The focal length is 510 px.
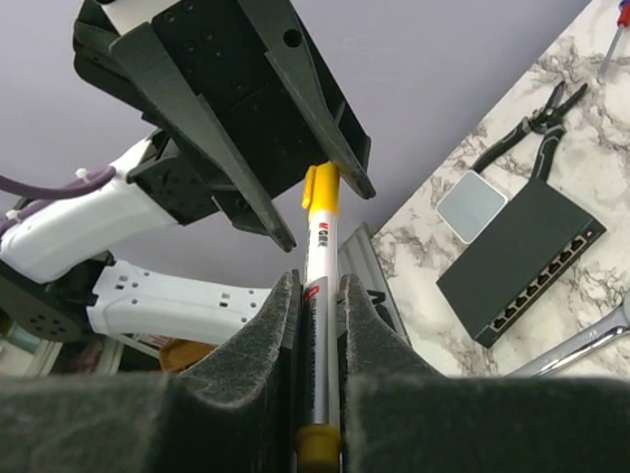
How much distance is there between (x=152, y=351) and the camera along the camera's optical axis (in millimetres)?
2641

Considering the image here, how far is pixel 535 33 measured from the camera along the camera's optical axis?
68.1 cm

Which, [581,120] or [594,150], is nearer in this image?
[594,150]

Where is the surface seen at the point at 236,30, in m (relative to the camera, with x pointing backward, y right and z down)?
(-0.229, -0.035, -0.093)

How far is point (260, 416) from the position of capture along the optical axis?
0.209 ft

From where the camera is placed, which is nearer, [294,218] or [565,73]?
[565,73]

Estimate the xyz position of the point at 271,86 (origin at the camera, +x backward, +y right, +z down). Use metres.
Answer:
(-0.241, -0.021, -0.071)

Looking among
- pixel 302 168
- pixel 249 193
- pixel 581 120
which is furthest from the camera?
pixel 581 120

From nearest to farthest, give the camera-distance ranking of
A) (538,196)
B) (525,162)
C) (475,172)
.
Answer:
(538,196), (525,162), (475,172)

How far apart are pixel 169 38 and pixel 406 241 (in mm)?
522

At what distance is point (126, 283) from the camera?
20.21 inches

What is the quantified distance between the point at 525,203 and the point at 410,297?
190mm

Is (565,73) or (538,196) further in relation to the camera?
(565,73)

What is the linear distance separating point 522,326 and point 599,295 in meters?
0.077

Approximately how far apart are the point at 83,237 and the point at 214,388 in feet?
1.330

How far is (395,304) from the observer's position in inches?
25.61

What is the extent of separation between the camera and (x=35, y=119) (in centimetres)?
65.6

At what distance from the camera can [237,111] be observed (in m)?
0.243

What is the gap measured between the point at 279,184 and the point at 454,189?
1.372 feet

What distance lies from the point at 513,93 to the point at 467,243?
251 millimetres

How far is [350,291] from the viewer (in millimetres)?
127

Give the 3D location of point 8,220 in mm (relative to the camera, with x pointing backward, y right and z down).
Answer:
(-466, -270, -14)

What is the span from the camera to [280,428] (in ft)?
0.264
